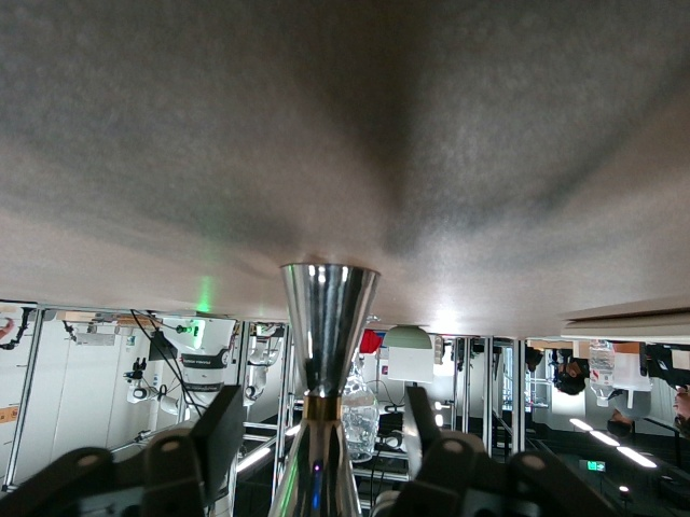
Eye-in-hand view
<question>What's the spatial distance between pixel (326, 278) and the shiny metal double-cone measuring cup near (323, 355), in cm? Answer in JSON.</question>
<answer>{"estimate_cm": 3.0}</answer>
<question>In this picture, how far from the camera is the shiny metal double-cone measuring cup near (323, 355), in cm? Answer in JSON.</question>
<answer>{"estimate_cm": 15.6}</answer>
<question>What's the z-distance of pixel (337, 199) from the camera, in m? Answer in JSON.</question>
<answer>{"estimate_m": 0.077}</answer>
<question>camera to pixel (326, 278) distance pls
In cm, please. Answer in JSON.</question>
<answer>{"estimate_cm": 15.0}</answer>
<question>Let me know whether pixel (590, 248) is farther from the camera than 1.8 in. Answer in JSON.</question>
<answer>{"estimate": true}</answer>
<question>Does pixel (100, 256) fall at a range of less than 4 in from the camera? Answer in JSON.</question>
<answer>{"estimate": false}</answer>
